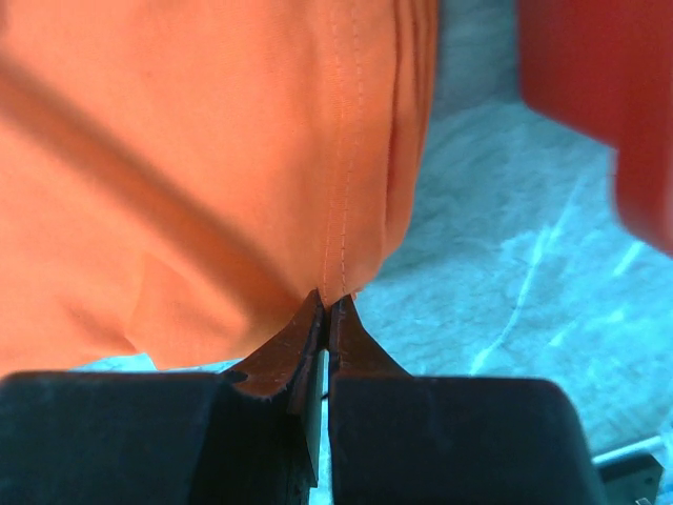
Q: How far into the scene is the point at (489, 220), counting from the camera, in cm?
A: 15.9 cm
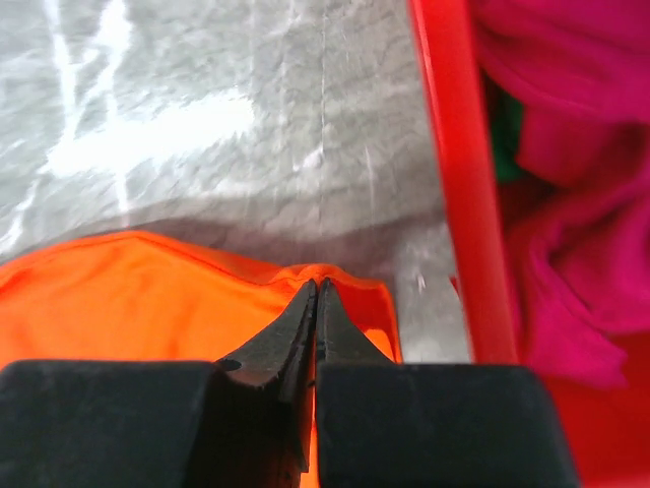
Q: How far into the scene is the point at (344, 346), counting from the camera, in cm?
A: 8.6 cm
